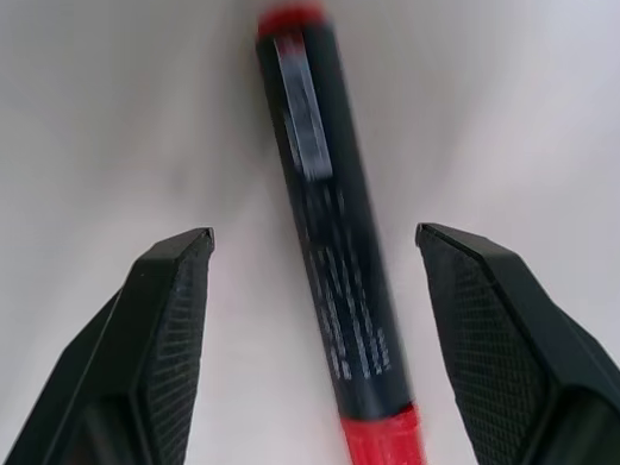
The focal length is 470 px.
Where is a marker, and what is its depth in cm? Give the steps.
Location: (298, 54)
Edges: (303, 256), (376, 240)
Span in pixels = √((376 − 303)² + (256 − 240)²) = 75 px
Actual span ≈ 1.7 cm
Depth = focal length × actual span / span in pixels = 470 × 1.7 / 75 = 10.7 cm
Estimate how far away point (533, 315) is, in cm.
6.3
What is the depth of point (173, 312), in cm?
7.0
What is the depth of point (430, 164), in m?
0.114
